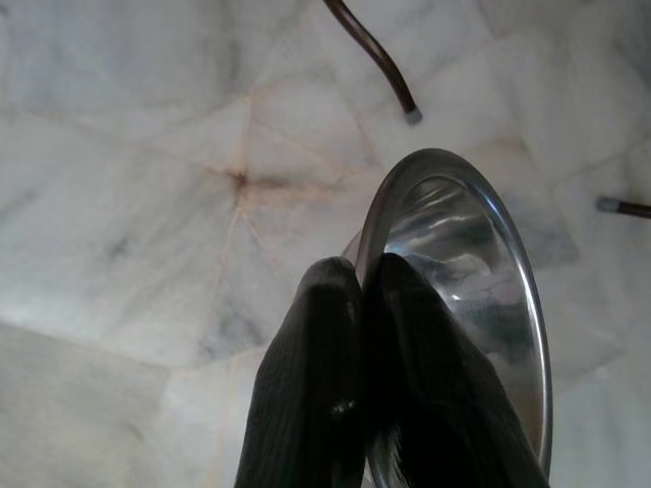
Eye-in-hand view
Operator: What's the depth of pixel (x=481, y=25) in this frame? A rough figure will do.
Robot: Close to 786 millimeters.
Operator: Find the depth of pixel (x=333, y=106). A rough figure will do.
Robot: The camera is 708 millimeters from pixel (x=333, y=106).
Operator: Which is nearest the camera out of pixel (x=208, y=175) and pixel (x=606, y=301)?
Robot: Pixel (x=208, y=175).
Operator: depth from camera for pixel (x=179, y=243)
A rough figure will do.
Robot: Its depth is about 653 millimeters.
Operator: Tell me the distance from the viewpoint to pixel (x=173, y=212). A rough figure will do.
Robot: The camera is 656 millimeters from pixel (x=173, y=212).
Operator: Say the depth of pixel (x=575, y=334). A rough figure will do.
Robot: 783 millimeters or so.
